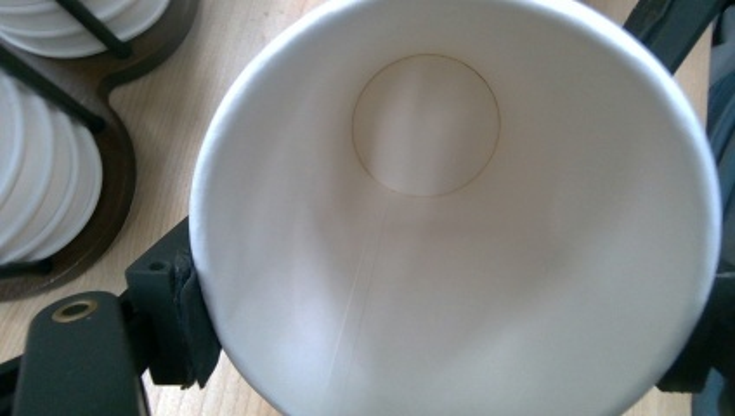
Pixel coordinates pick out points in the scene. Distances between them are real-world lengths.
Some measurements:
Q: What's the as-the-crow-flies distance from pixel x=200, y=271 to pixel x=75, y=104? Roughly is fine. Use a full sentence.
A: The segment joining pixel x=200, y=271 and pixel x=75, y=104 has a length of 5 inches.
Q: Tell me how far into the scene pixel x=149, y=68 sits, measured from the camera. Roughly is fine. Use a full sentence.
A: The estimated depth of pixel x=149, y=68 from the camera is 7 inches.
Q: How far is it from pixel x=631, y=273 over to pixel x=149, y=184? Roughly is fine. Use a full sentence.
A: The vector from pixel x=631, y=273 to pixel x=149, y=184 has a length of 7 inches.
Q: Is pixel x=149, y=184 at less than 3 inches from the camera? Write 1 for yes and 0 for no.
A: 0
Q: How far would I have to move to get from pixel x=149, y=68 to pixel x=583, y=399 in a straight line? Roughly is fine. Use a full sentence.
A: The real-world distance between pixel x=149, y=68 and pixel x=583, y=399 is approximately 8 inches.
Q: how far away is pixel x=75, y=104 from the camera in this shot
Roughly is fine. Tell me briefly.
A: The range from the camera to pixel x=75, y=104 is 6 inches.
